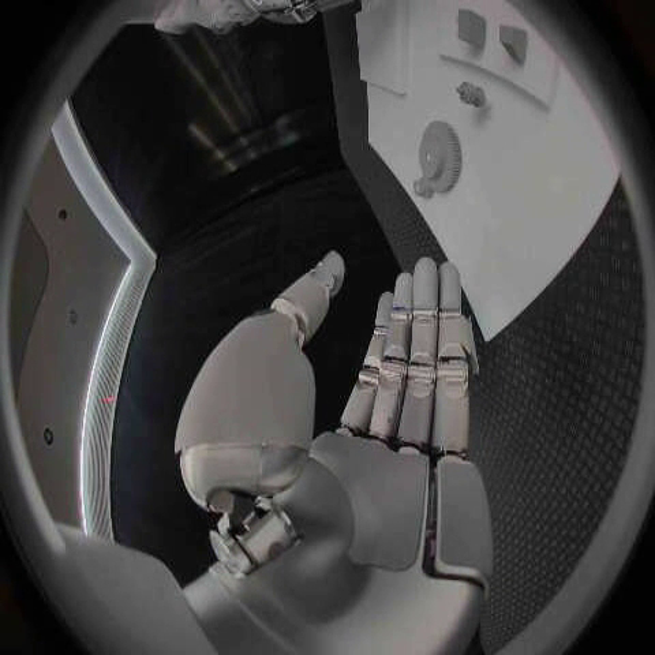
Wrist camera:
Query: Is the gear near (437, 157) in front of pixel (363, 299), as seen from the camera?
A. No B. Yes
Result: B
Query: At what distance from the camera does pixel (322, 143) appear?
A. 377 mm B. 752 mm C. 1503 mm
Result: B
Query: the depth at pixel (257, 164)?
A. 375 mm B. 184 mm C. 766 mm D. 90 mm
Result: C
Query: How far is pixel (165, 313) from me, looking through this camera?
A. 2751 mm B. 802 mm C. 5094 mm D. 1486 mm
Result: B
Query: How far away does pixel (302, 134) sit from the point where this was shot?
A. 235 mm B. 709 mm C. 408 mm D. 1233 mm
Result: B
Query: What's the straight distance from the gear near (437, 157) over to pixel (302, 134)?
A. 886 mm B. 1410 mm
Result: A
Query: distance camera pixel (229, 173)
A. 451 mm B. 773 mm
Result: B
